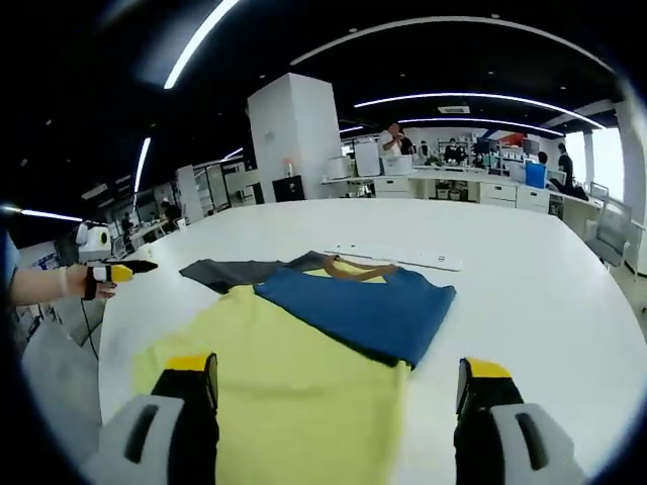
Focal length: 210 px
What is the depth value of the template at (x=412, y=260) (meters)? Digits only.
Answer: 0.38
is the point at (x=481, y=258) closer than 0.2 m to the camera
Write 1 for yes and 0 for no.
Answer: 0
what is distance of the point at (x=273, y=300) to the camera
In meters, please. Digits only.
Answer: 0.31
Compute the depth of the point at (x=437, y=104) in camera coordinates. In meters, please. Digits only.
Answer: 3.88
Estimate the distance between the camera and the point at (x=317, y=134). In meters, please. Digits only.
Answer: 2.56
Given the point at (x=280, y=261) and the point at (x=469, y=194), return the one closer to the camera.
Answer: point at (x=280, y=261)
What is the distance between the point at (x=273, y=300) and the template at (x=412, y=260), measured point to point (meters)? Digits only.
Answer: 0.26
